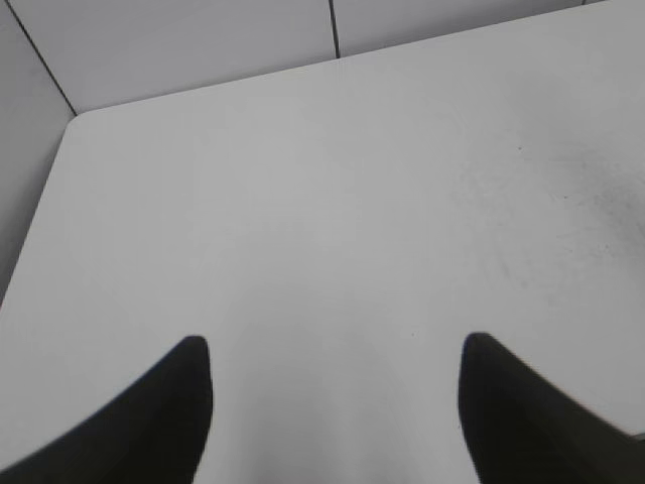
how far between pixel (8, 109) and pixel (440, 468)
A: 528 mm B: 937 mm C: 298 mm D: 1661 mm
A
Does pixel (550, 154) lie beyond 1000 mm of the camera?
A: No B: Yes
A
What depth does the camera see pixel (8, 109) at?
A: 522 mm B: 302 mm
A
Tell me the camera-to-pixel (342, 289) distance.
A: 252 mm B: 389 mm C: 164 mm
B
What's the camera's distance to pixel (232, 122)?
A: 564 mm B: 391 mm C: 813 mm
A
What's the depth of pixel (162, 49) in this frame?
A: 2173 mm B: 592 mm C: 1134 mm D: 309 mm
B
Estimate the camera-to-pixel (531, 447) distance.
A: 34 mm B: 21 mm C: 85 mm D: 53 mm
C
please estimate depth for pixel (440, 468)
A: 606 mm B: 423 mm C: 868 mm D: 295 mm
D
